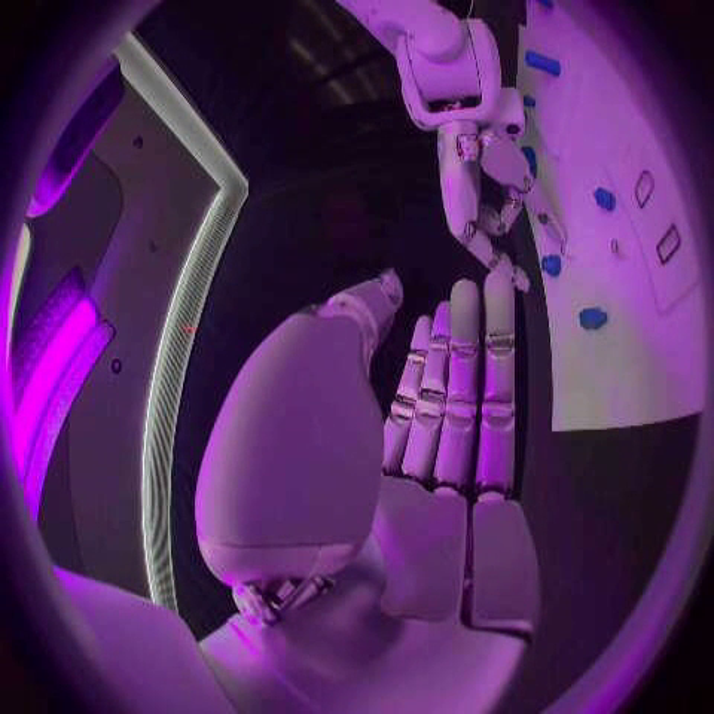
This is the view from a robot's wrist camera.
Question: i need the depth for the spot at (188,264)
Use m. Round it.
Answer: 1.03

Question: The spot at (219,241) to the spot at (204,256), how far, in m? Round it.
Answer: 0.16

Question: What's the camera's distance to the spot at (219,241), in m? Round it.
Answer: 1.22

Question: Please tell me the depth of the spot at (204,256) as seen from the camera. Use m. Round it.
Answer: 1.13

